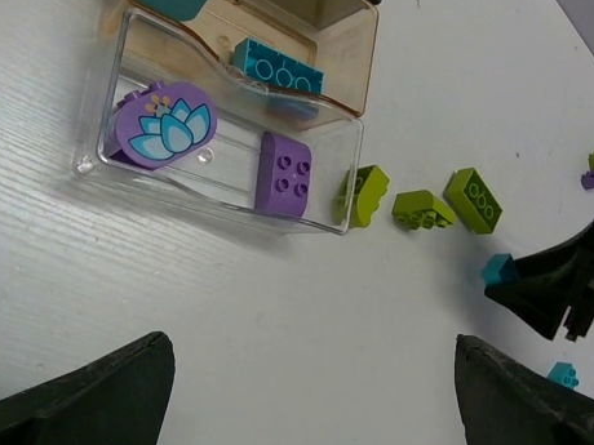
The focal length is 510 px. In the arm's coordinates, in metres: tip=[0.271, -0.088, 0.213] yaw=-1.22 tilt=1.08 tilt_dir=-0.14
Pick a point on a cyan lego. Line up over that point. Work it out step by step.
Cyan lego: at (257, 58)
Where the gripper would land: (101, 318)
Gap right in the picture ≈ 0.094 m
Gap up in the picture ≈ 0.176 m
Picture right, in the arm's axes = (cos(yaw), sin(yaw)) = (cos(-1.22), sin(-1.22)) = (0.344, -0.939)
Picture up, in the arm's axes = (-sin(yaw), cos(yaw)) = (0.939, 0.344)
Move = gap right × picture right + gap up × picture up = 0.094 × (0.344, -0.939) + 0.176 × (0.939, 0.344) = (0.198, -0.028) m
New position = tip + move = (0.271, -0.088) + (0.198, -0.028) = (0.469, -0.116) m
Distance to move = √(0.198² + (-0.028)²) = 0.200 m
Lined up already (within 0.02 m)? 0.200 ≥ 0.02, so no
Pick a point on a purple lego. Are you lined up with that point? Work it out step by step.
Purple lego: at (283, 179)
Where the gripper would land: (101, 318)
Gap right in the picture ≈ 0.111 m
Gap up in the picture ≈ 0.094 m
Picture right, in the arm's axes = (cos(yaw), sin(yaw)) = (cos(-1.22), sin(-1.22)) = (0.344, -0.939)
Picture up, in the arm's axes = (-sin(yaw), cos(yaw)) = (0.939, 0.344)
Move = gap right × picture right + gap up × picture up = 0.111 × (0.344, -0.939) + 0.094 × (0.939, 0.344) = (0.126, -0.072) m
New position = tip + move = (0.271, -0.088) + (0.126, -0.072) = (0.397, -0.160) m
Distance to move = √(0.126² + (-0.072)²) = 0.145 m
Lined up (within 0.02 m)? 0.145 ≥ 0.02, so no
